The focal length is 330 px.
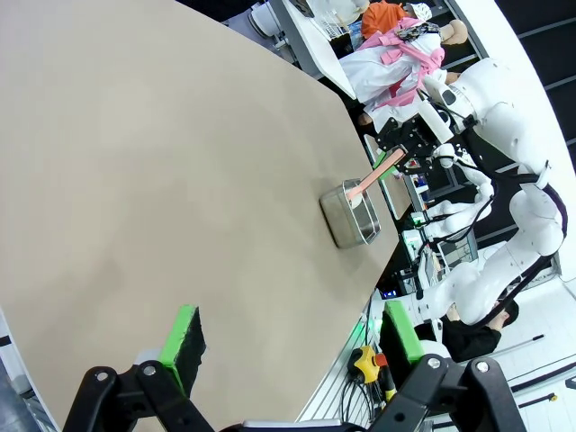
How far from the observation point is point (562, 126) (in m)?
3.212

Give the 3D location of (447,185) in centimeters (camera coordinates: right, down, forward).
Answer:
(237.2, -52.1, 440.9)

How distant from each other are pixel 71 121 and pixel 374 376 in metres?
0.849

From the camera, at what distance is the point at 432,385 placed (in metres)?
0.087

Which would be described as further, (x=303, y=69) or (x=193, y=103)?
(x=303, y=69)

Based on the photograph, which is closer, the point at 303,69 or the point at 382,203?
the point at 382,203

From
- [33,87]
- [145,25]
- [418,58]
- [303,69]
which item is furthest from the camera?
[418,58]

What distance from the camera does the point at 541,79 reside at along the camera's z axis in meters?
3.225

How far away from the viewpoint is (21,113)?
17.6 centimetres

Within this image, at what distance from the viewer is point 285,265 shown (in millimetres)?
428

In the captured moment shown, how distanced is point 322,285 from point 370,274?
0.258 meters

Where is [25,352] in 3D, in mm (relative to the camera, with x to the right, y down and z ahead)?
(-156, 78, 138)

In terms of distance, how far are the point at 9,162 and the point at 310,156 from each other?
547mm

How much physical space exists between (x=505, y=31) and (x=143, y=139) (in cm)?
510.5

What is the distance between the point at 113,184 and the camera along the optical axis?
241 millimetres

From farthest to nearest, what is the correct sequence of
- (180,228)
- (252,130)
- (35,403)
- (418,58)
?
(418,58) → (252,130) → (180,228) → (35,403)

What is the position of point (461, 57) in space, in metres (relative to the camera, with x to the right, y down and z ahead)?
(2.566, -2.415, 3.910)

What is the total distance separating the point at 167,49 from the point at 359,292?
0.532m

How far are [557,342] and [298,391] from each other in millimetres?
3812

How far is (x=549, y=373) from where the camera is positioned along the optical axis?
2.112 meters

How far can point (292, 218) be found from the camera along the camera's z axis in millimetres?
488

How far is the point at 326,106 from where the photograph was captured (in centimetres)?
92.9

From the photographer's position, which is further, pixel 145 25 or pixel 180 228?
pixel 145 25
